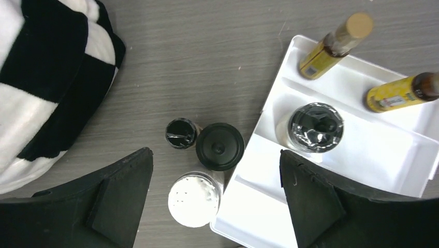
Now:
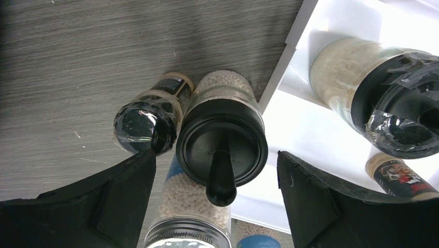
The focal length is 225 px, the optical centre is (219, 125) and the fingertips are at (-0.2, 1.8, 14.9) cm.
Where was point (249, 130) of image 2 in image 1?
[236, 135]
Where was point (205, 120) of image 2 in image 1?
[212, 127]
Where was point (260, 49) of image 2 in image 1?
[245, 116]
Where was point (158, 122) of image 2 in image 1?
[189, 127]
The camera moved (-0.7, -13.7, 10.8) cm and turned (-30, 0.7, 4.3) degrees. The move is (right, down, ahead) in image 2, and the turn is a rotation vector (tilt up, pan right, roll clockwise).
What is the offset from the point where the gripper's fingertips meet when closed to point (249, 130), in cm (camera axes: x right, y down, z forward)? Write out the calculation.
In image 1: (236, 135)
Lens distortion: small
Without the rotation = (236, 135) rotated by (30, -0.7, -4.3) degrees = (231, 7)
Shift in y = 7 - 130 = -123 px
Pixels from centre = 7 - 125 = -118 px
Depth = (focal length * move down - pixels from centre * move ahead) / shift = (225 * (-13.7) - (-118) * 10.8) / (-123) = (-3082.5 - (-1274.4)) / (-123) = -1808.1 / (-123) = 14.7 cm
Right of the camera = (x - centre x) * depth / focal length = (249 - 219) * 14.7 / 225 = 2.0 cm
Down from the camera = (y - centre y) * depth / focal length = (130 - 125) * 14.7 / 225 = 0.3 cm
Offset = (right, down, depth) - fingertips = (2.0, 0.3, 14.7) - (-0.2, 1.8, 14.9) = (2.2, -1.5, -0.2) cm
Between the fingers? maybe
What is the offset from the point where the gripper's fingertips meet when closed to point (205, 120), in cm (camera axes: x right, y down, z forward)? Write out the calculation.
In image 1: (212, 127)
Lens distortion: small
Without the rotation = (212, 127) rotated by (30, -0.7, -4.3) degrees = (203, -1)
Shift in y = -1 - 120 = -121 px
Pixels from centre = -1 - 125 = -126 px
Depth = (focal length * move down - pixels from centre * move ahead) / shift = (225 * (-13.7) - (-126) * 10.8) / (-121) = (-3082.5 - (-1360.8)) / (-121) = -1721.7 / (-121) = 14.2 cm
Right of the camera = (x - centre x) * depth / focal length = (205 - 219) * 14.2 / 225 = -0.9 cm
Down from the camera = (y - centre y) * depth / focal length = (120 - 125) * 14.2 / 225 = -0.3 cm
Offset = (right, down, depth) - fingertips = (-0.9, -0.3, 14.2) - (-0.2, 1.8, 14.9) = (-0.7, -2.1, -0.7) cm
Between the fingers? no
